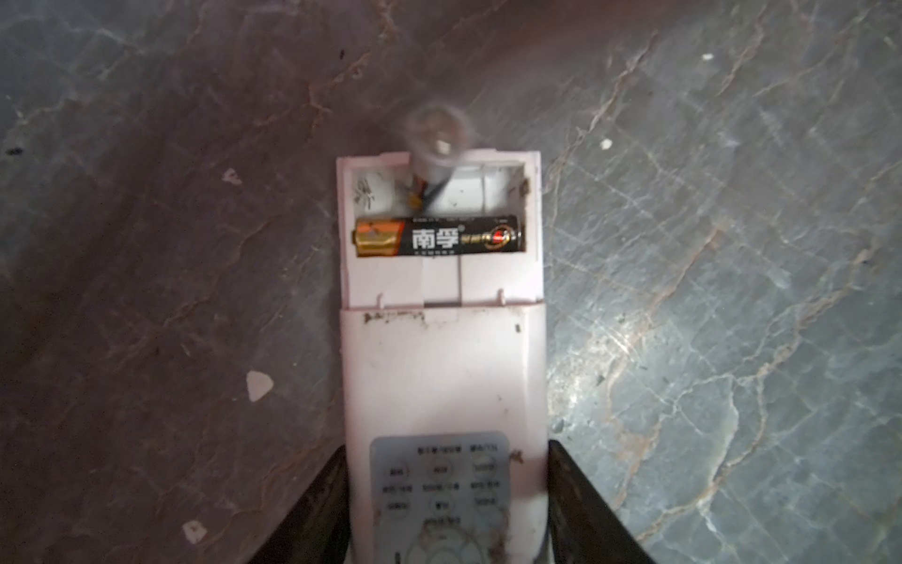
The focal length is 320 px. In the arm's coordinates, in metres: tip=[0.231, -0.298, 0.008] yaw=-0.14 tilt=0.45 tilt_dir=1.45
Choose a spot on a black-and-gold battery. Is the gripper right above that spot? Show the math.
Black-and-gold battery: pixel (411, 236)
Going straight down, the gripper lands at: (444, 463)
Gap right in the picture ≈ -0.009 m
Gap up in the picture ≈ 0.061 m
Picture right, in the arm's axes = (cos(yaw), sin(yaw)) = (cos(-0.14), sin(-0.14)) = (0.990, -0.140)
Picture up, in the arm's axes = (-sin(yaw), cos(yaw)) = (0.140, 0.990)
Move = gap right × picture right + gap up × picture up = -0.009 × (0.990, -0.140) + 0.061 × (0.140, 0.990) = (0.000, 0.062) m
Goal = tip + move = (0.231, -0.298) + (0.000, 0.062) = (0.231, -0.236) m
Distance to move = √(0.000² + 0.062²) = 0.062 m
Lined up (within 0.02 m)? 0.062 ≥ 0.02, so no
